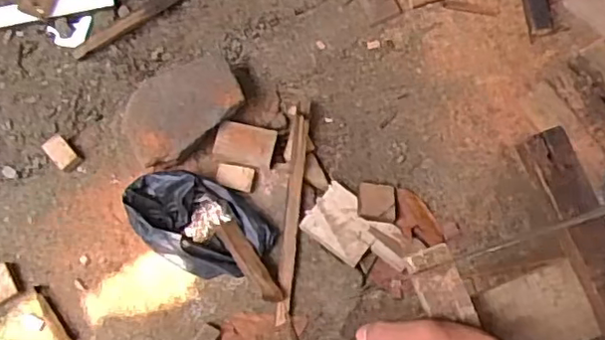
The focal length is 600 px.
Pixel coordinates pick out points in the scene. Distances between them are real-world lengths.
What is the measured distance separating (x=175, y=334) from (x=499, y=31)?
749 millimetres

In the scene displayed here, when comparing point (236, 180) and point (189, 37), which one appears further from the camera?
point (189, 37)

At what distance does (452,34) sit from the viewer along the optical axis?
105.7cm

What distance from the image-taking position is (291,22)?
3.539ft

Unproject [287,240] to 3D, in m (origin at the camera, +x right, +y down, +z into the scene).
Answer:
(-0.025, 0.114, 0.976)

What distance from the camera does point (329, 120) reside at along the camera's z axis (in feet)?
3.42

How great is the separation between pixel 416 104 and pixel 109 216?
0.55 metres

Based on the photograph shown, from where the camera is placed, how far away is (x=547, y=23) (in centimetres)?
104.2

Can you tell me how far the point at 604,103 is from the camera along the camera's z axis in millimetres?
988

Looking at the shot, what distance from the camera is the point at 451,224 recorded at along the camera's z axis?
0.99 meters

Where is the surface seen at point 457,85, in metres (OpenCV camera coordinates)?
(0.267, -0.147, 1.038)

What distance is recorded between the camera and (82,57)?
42.10 inches

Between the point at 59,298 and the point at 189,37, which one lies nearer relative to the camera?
the point at 59,298

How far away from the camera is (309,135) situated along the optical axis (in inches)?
40.91

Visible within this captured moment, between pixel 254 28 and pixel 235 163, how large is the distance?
26.4 cm

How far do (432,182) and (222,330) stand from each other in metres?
0.42

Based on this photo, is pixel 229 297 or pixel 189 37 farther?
pixel 189 37

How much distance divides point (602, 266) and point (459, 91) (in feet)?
2.07

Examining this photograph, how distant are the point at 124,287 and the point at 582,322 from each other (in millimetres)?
738

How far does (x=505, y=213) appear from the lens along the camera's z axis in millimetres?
996

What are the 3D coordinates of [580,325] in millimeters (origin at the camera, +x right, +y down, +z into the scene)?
(208, 117, 451)
